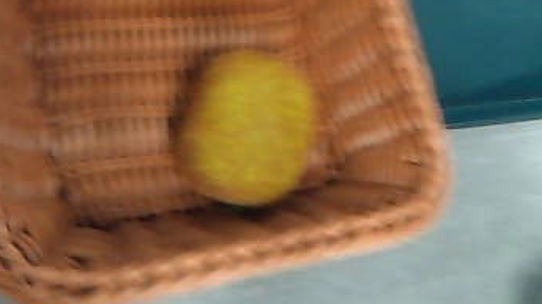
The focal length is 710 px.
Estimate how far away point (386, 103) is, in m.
0.34
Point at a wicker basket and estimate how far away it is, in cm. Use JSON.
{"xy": [412, 128], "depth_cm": 32.9}
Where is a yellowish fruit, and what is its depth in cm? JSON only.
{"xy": [248, 125], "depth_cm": 29.9}
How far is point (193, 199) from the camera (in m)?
0.33
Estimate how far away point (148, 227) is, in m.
0.31
